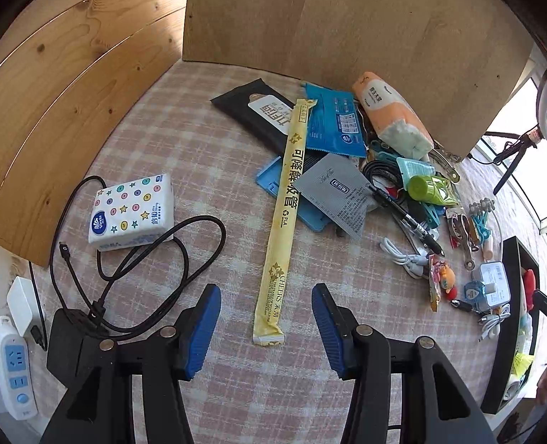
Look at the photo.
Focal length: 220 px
Query: depth check: point 356,153 vs point 353,362, which is farther
Result: Point 356,153.
Query: If you measured straight from point 256,338 to point 353,362 with a ruler, what would you get? No need to be exact. Don't use digits.
Result: Ten centimetres.
Query: How far is point 342,406 from where the picture was taken? No need to be exact. Don't use digits.
Result: Fourteen centimetres.
Query: Point 178,166 or point 256,338: which one is farther away from the camera?
Result: Point 178,166.
